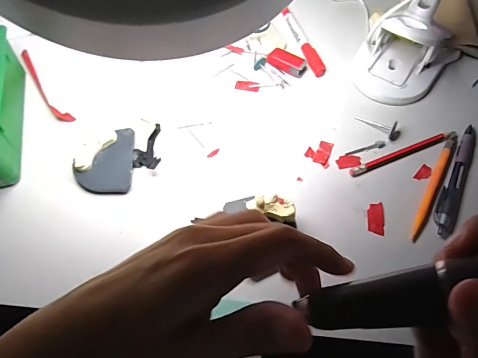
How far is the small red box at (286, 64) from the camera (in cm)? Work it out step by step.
Edge pixels: (268, 54), (304, 71)
Physical size parallel to the image plane ≈ 4.9 cm
Apparent size = sqrt((304 - 268)^2 + (71 - 54)^2) = 40 px
Focal length ≈ 350 px
Depth = focal length * physical size / apparent size = 350 * 4.9 / 40 = 42.9 cm
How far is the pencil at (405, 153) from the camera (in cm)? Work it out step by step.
Edge pixels: (350, 174), (452, 133)
Physical size parallel to the image plane ≈ 11.7 cm
Apparent size = sqrt((452 - 350)^2 + (174 - 133)^2) = 110 px
Depth = focal length * physical size / apparent size = 350 * 11.7 / 110 = 37.2 cm
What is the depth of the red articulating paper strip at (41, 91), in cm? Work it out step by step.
Edge pixels: (21, 51), (71, 122)
Physical size parallel to the image plane ≈ 9.7 cm
Apparent size = sqrt((71 - 21)^2 + (122 - 51)^2) = 87 px
Depth = focal length * physical size / apparent size = 350 * 9.7 / 87 = 39.0 cm
